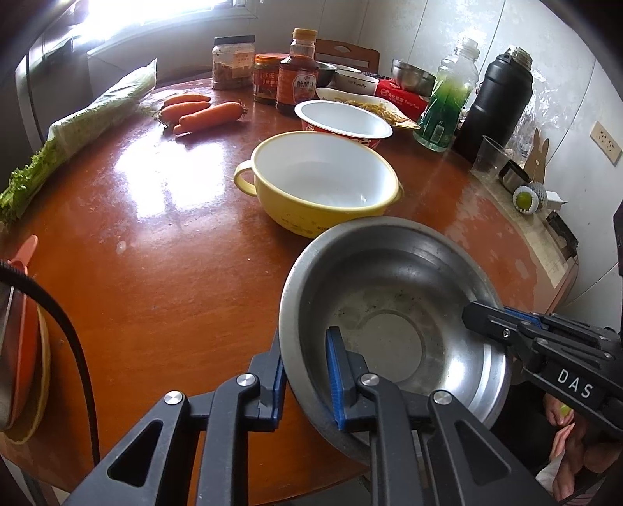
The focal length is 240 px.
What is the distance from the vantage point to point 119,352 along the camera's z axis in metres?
0.11

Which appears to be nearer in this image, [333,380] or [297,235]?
[333,380]

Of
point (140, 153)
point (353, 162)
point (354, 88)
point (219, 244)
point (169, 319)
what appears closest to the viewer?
point (169, 319)

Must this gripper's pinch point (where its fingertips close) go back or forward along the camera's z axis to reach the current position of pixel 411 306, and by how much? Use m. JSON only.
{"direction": "forward", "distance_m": 0.028}

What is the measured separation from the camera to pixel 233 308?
145 millimetres

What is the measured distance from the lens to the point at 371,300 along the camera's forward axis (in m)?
0.16

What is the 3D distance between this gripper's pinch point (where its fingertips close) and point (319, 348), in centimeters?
1.0

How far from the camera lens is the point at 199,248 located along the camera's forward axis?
164 mm

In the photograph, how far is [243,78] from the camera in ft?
1.27

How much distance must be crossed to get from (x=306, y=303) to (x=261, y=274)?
0.177 feet

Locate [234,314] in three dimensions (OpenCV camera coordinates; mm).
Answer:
(-46, 26, 143)

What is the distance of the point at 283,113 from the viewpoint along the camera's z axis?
318mm

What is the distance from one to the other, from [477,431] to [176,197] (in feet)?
0.83

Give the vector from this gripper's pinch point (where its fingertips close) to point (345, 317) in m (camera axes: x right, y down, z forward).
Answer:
(0.024, -0.006, 0.019)

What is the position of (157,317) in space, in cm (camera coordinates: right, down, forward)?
(-9.9, 3.0, 13.1)

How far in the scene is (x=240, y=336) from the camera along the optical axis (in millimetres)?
136

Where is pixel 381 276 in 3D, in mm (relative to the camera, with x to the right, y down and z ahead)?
(49, 3, 159)

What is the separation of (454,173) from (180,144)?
1.329ft

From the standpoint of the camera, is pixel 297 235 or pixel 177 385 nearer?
pixel 177 385

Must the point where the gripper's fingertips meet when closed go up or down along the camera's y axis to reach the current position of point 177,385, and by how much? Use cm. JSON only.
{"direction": "down", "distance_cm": 3.1}

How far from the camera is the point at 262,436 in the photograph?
106 mm

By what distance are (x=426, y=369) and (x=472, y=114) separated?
0.47 m

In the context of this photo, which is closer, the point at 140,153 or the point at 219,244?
the point at 219,244

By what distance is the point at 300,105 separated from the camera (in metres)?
0.22

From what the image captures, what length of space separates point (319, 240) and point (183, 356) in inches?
4.16

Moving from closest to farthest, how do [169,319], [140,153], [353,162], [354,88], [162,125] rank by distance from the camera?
[169,319]
[353,162]
[140,153]
[162,125]
[354,88]

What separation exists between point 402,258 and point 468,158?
394 millimetres
